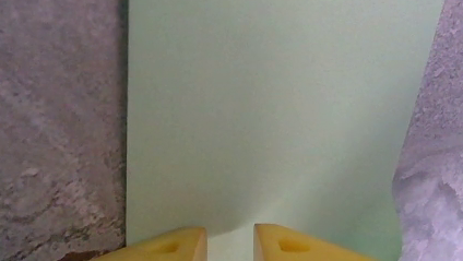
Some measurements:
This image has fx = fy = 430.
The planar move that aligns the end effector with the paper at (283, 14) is 0.011 m to the right and 0.049 m up.
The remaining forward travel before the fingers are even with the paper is 0.010 m.
